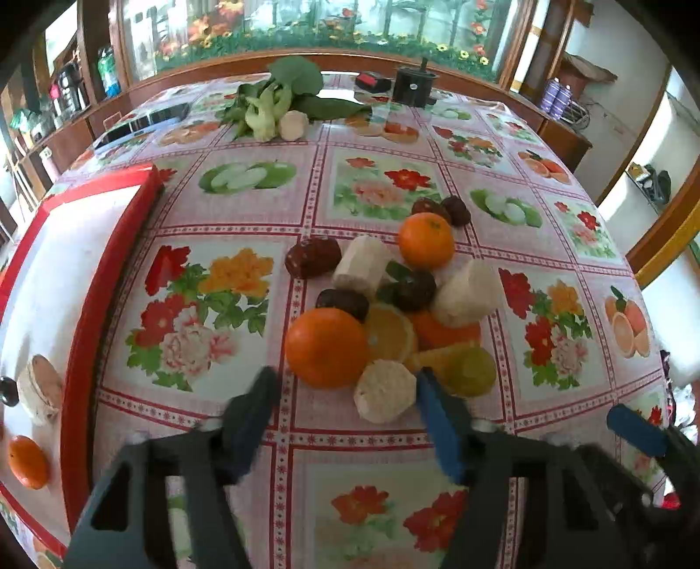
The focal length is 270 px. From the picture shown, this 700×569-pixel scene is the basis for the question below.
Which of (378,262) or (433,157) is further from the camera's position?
(433,157)

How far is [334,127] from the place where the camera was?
25.1cm

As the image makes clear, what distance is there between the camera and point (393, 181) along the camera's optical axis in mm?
207

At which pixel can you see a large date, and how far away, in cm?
[313, 257], 13.7 cm

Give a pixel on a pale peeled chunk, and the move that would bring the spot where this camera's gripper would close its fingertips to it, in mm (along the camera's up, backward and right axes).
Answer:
(384, 397), offset (-4, 29, 16)

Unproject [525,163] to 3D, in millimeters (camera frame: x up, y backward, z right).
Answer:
(185, -265, 241)

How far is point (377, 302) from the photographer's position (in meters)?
0.148

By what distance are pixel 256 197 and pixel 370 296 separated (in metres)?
0.119

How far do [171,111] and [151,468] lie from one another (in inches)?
18.22

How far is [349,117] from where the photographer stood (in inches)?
10.65

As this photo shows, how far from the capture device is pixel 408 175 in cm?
21.5

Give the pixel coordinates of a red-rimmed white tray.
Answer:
(110, 280)

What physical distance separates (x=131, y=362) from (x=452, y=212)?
0.231 metres

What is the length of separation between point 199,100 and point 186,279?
395mm

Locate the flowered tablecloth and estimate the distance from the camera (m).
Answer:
(245,219), 0.170 m

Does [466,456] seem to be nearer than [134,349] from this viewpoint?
Yes

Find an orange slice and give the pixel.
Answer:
(389,335)

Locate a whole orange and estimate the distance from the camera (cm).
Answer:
(326,348), 10.3 cm

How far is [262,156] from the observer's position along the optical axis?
211 mm

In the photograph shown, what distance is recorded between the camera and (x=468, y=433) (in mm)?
70

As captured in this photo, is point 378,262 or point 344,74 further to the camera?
point 344,74

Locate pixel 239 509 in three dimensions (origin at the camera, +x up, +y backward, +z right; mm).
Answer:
(-95, -88, -49)

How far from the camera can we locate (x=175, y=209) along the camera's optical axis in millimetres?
173
